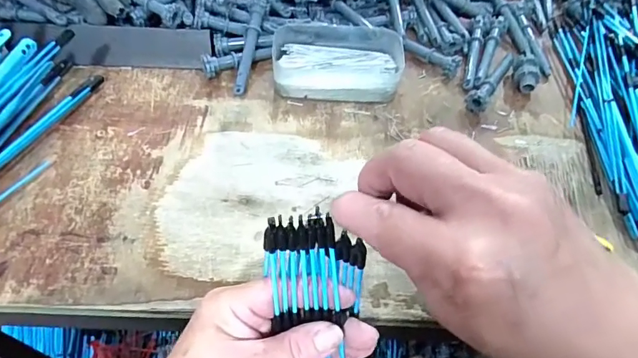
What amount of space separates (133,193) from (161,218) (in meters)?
0.035

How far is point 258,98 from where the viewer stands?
0.425 meters

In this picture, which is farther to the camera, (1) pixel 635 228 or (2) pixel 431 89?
(2) pixel 431 89

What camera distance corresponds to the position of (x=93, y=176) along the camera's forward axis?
14.30 inches

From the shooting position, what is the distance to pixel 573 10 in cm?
53.2

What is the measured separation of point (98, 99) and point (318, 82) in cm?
20.0

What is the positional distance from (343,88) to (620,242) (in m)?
0.261

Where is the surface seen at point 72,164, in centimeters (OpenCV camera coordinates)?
(-20.1, -1.2, 36.9)

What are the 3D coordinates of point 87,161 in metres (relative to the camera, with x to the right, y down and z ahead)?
(-0.190, -0.014, 0.371)

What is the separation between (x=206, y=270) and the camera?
1.065ft

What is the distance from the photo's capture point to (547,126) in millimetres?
428

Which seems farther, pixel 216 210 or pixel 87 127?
pixel 87 127

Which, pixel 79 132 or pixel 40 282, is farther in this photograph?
pixel 79 132

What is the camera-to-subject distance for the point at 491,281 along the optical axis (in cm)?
14.3

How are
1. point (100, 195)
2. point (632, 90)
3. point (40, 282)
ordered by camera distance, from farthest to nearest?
point (632, 90)
point (100, 195)
point (40, 282)

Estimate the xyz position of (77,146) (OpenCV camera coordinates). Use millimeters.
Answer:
(-202, -27, 380)

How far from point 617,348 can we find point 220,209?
271 mm

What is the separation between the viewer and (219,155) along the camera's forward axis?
384mm

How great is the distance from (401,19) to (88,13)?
12.20 inches

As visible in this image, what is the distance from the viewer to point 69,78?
1.377 feet

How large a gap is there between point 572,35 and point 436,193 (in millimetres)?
440

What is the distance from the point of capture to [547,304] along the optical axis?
14.8 centimetres

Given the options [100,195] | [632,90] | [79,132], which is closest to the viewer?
[100,195]
